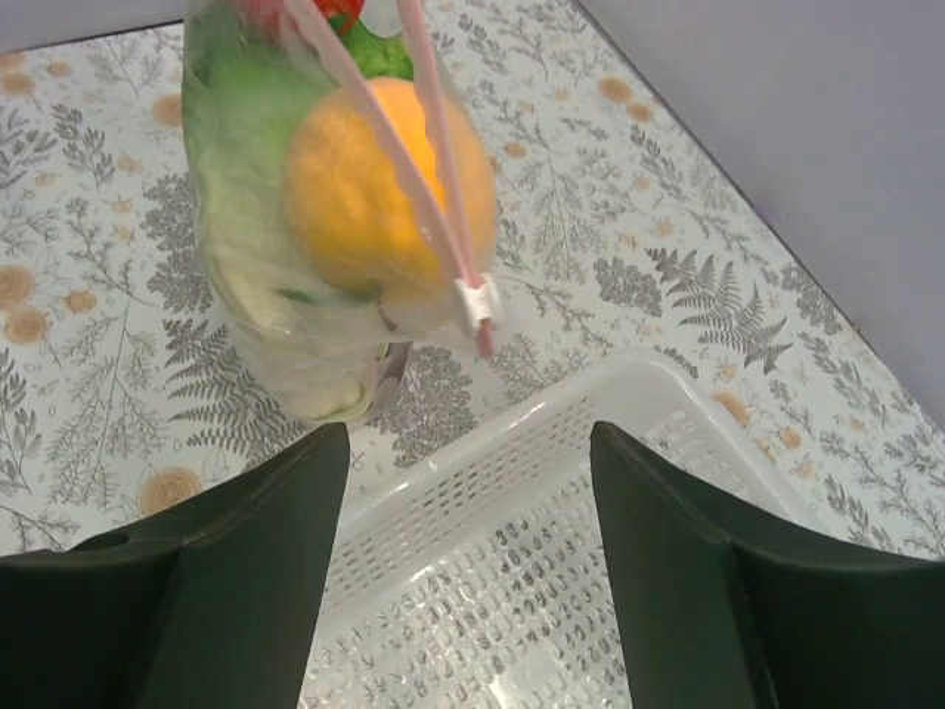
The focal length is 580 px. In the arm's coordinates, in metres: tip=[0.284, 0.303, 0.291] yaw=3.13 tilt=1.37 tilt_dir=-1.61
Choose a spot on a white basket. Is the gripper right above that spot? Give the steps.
White basket: at (467, 594)
Spot straight below the gripper: (410, 582)
Offset right in the picture ≈ 0.039 m
Offset up in the picture ≈ -0.007 m
Picture right, in the arm's axes = (cos(yaw), sin(yaw)) = (cos(3.13), sin(3.13)) = (-1.000, 0.012)
Picture up, in the arm's axes = (-sin(yaw), cos(yaw)) = (-0.012, -1.000)
Move = offset right × picture right + offset up × picture up = 0.039 × (-1.000, 0.012) + (-0.007) × (-0.012, -1.000) = (-0.039, 0.007) m
Goal = tip + move = (0.284, 0.303) + (-0.039, 0.007) = (0.245, 0.310) m
Length of the move = √((-0.039)² + 0.007²) = 0.040 m
Lined up (within 0.02 m)? 0.040 ≥ 0.02, so no
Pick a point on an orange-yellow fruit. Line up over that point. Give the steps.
Orange-yellow fruit: at (349, 214)
Spot straight below the gripper: (410, 582)
Offset right in the picture ≈ -0.039 m
Offset up in the picture ≈ 0.082 m
Picture right, in the arm's axes = (cos(yaw), sin(yaw)) = (cos(3.13), sin(3.13)) = (-1.000, 0.012)
Picture up, in the arm's axes = (-sin(yaw), cos(yaw)) = (-0.012, -1.000)
Move = offset right × picture right + offset up × picture up = -0.039 × (-1.000, 0.012) + 0.082 × (-0.012, -1.000) = (0.038, -0.082) m
Goal = tip + move = (0.284, 0.303) + (0.038, -0.082) = (0.322, 0.221) m
Length of the move = √(0.038² + (-0.082)²) = 0.090 m
Lined up already (within 0.02 m)? 0.090 ≥ 0.02, so no
